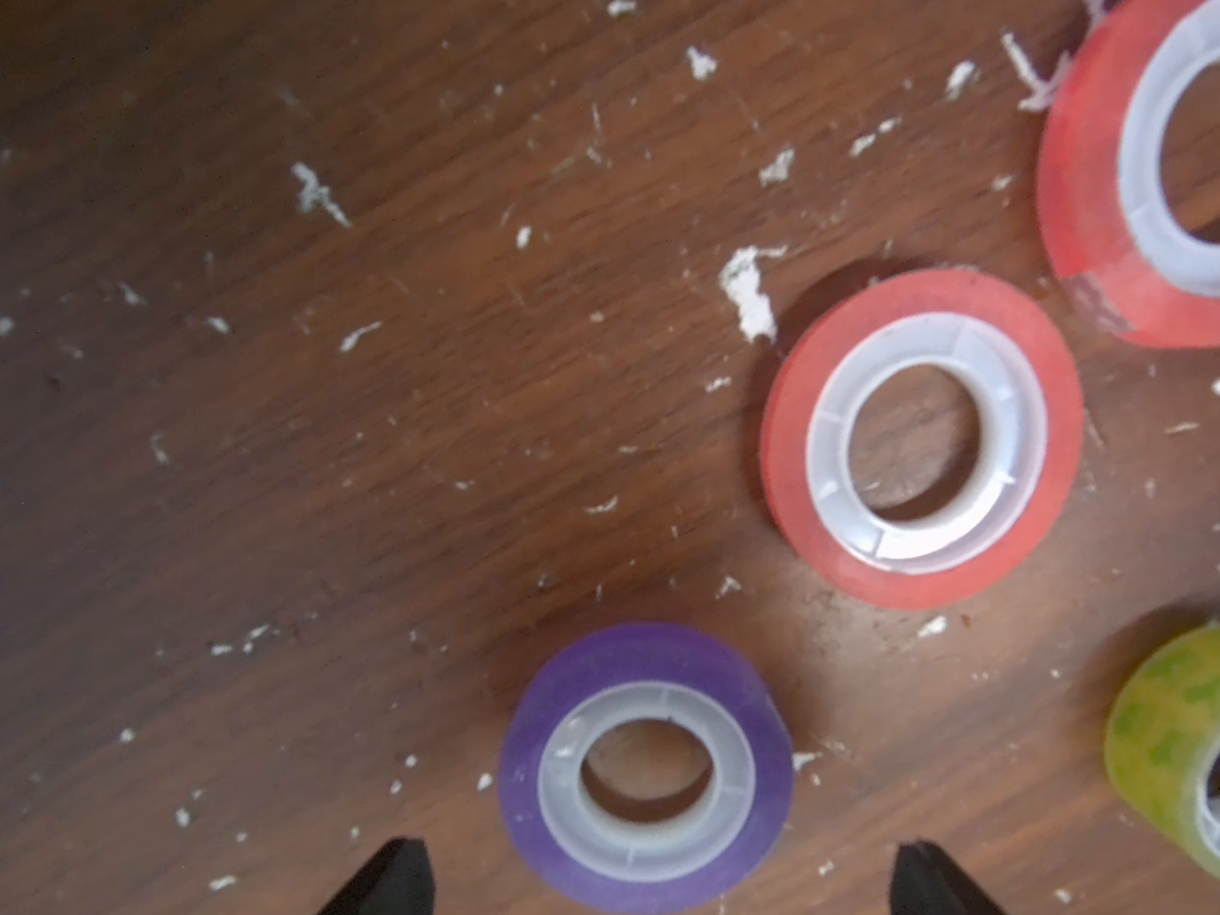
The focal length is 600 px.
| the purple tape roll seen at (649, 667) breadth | 2.1in |
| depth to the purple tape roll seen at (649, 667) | 4.1in |
